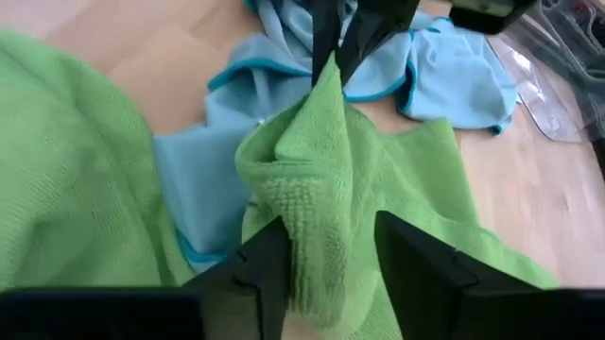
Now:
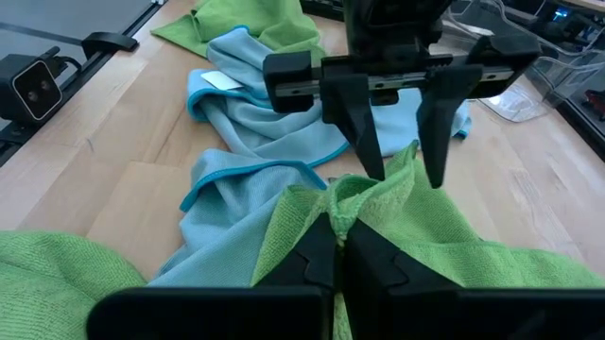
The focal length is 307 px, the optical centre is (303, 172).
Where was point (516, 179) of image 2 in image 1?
[529, 191]
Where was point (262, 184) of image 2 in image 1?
[299, 91]
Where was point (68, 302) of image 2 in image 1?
[75, 127]
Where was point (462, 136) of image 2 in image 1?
[496, 131]
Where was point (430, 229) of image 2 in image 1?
[437, 200]
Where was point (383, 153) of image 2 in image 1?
[417, 115]
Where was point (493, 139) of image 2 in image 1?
[523, 146]
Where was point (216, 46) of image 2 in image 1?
out of view
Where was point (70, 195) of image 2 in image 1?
[97, 29]
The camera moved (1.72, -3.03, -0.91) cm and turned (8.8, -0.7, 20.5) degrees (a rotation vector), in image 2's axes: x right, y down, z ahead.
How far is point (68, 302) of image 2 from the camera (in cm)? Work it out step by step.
Match in image 1: (75, 127)
Lens distortion: small
Without the rotation = (75, 127) rotated by (-8.8, 0.7, -20.5) degrees = (86, 255)
Parallax in y = 255 - 302 = -47 px
Pixels from centre = 255 - 172 = 83 px
Depth = (focal length × move down - pixels from centre × move ahead) / parallax = (307 × (-3.03) - 83 × (-0.91)) / (-47) = (-930.21 - (-75.53)) / (-47) = -854.68 / (-47) = 18.2 cm
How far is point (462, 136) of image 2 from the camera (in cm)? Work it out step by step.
Match in image 1: (496, 131)
Lens distortion: small
Without the rotation = (496, 131) rotated by (-8.8, 0.7, -20.5) degrees = (478, 113)
Parallax in y = 113 - 136 = -23 px
Pixels from centre = 113 - 172 = -59 px
Depth = (focal length × move down - pixels from centre × move ahead) / parallax = (307 × (-3.03) - (-59) × (-0.91)) / (-23) = (-930.21 - 53.69) / (-23) = -983.9 / (-23) = 42.8 cm
